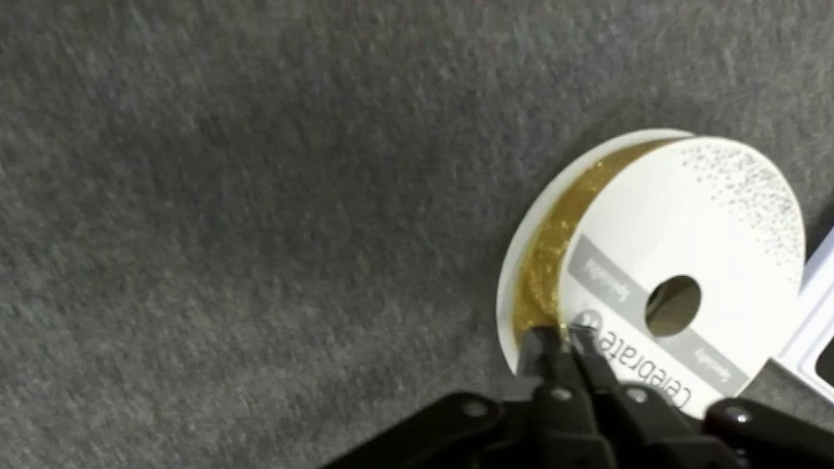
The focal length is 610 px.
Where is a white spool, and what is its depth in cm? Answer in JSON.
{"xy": [659, 249], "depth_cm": 17.4}
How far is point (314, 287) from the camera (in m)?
0.175
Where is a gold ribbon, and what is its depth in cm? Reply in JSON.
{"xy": [547, 255], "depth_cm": 17.1}
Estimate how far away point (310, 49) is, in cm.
15.3
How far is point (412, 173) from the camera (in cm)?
17.2
